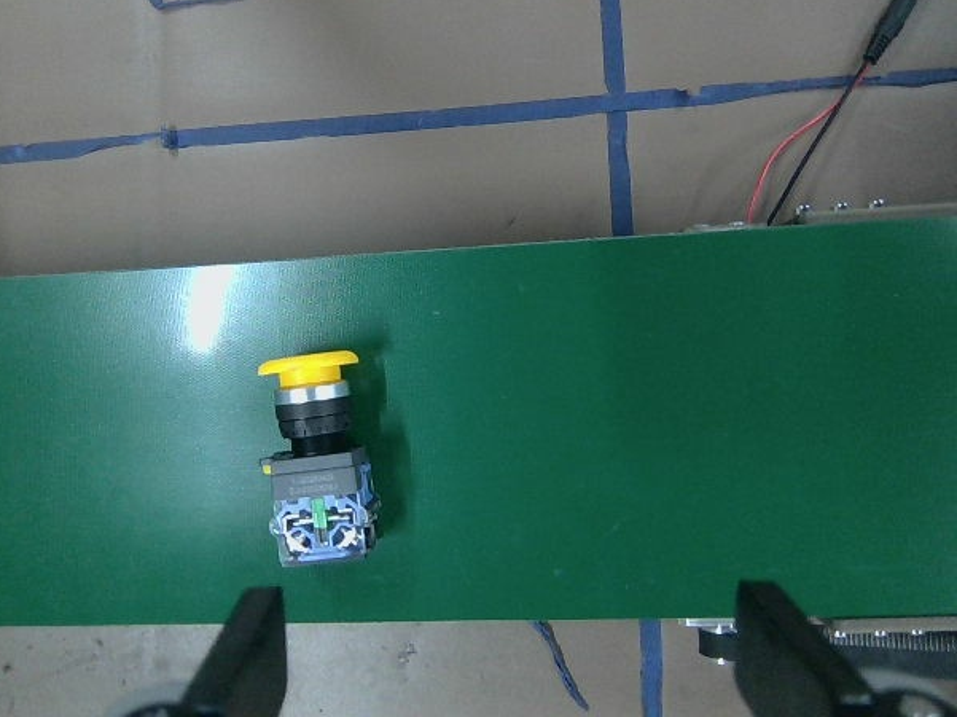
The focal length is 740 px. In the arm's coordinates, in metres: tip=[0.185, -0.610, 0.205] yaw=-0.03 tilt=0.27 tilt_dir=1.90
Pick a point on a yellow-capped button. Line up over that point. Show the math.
Yellow-capped button: pixel (308, 370)
Going straight down, the gripper lands at: (516, 526)
Offset right in the picture ≈ -0.076 m
Offset up in the picture ≈ 0.062 m
Picture right, in the arm's axes = (cos(yaw), sin(yaw)) = (cos(-0.03), sin(-0.03)) = (1.000, -0.030)
Picture up, in the arm's axes = (-sin(yaw), cos(yaw)) = (0.030, 1.000)
Move = offset right × picture right + offset up × picture up = -0.076 × (1.000, -0.030) + 0.062 × (0.030, 1.000) = (-0.074, 0.064) m
Goal = tip + move = (0.185, -0.610) + (-0.074, 0.064) = (0.111, -0.546) m
Length of the move = √((-0.074)² + 0.064²) = 0.098 m
Lined up before the move (within 0.02 m)? 0.098 ≥ 0.02, so no
